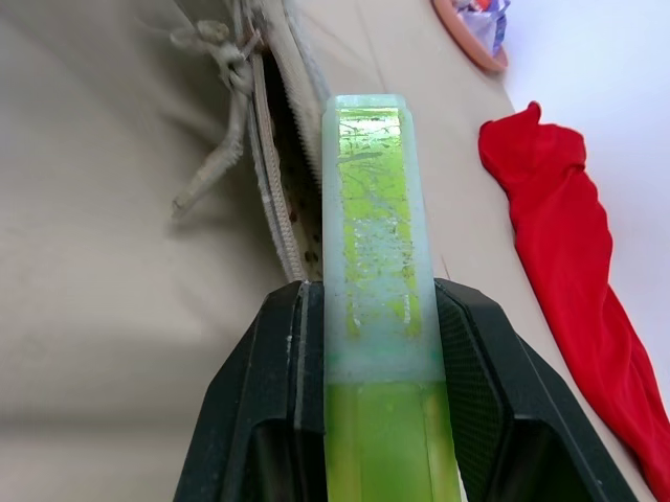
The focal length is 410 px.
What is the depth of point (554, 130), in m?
0.540
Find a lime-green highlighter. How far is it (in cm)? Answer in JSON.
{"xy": [369, 209], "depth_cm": 9.6}
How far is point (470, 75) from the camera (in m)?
0.628
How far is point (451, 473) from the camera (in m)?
0.074
